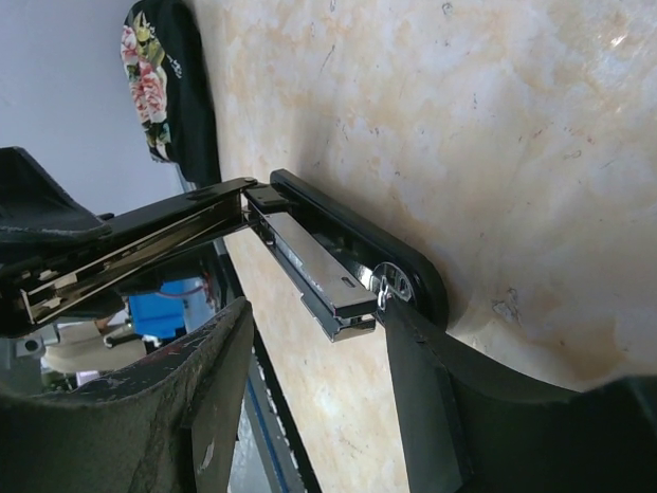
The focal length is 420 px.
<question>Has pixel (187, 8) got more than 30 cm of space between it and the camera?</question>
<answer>yes</answer>
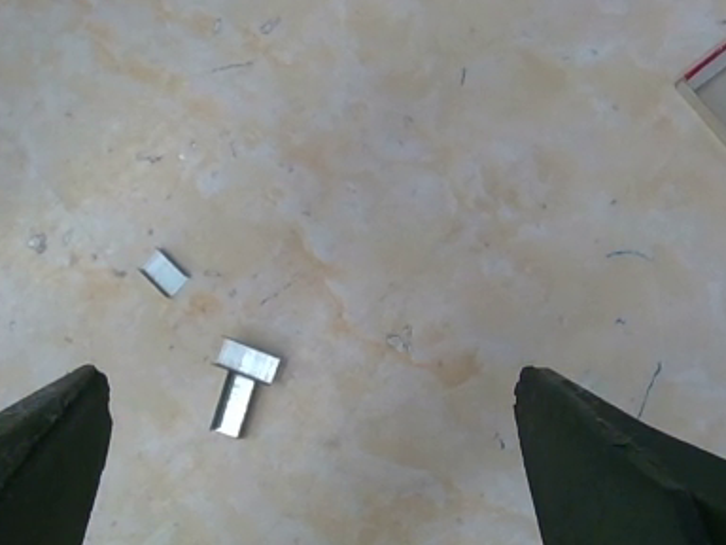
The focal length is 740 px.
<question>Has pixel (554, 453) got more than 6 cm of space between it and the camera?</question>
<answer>yes</answer>
